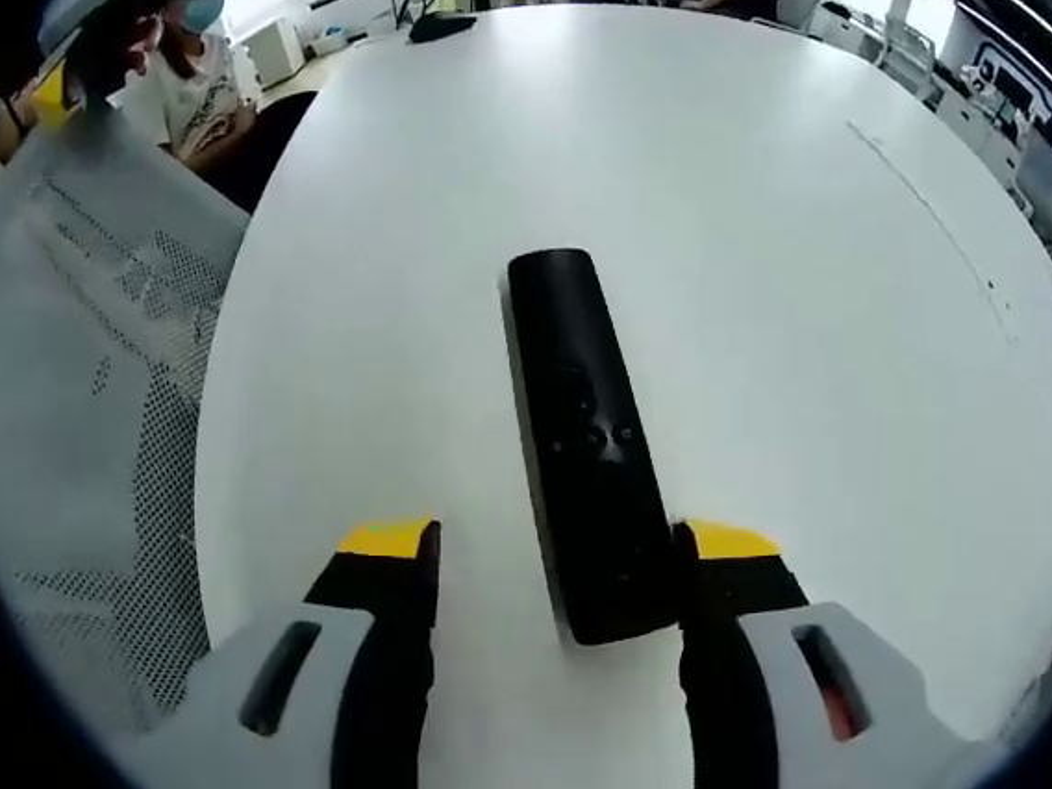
How far into the scene is the long black remote, counting from the camera, in inches?
=> 4.6 in
Check whether the long black remote measures more than 0.8 in from side to side. True or false?
=> true
